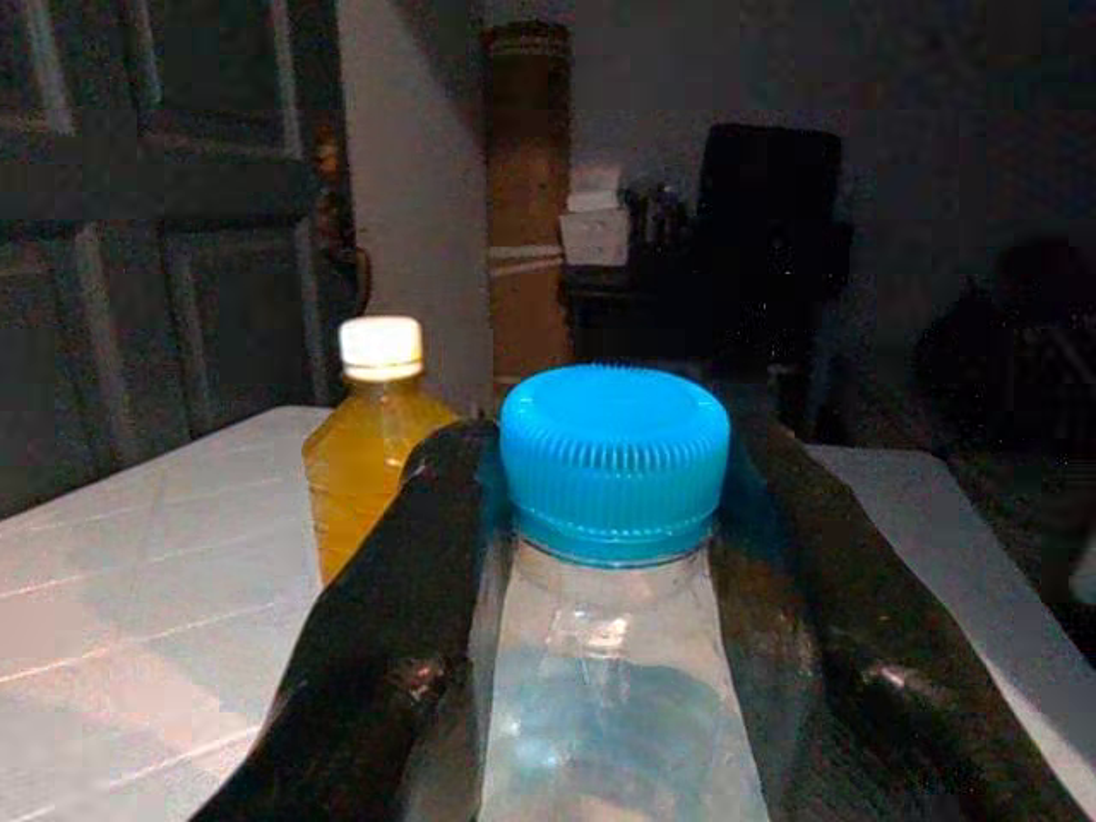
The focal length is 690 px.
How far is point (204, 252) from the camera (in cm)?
79.6
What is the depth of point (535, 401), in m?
0.089
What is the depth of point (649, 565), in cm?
8.3
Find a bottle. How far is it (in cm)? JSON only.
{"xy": [355, 454], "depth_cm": 25.0}
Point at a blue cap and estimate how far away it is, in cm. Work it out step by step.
Location: (613, 452)
Endpoints: (503, 460), (722, 473)
Span in the image = √((722 − 503)² + (473 − 460)²) = 219 px
Actual span ≈ 2.6 cm
Distance from the camera = focal length × actual span / span in the image = 690 × 2.6 / 219 = 8.2 cm
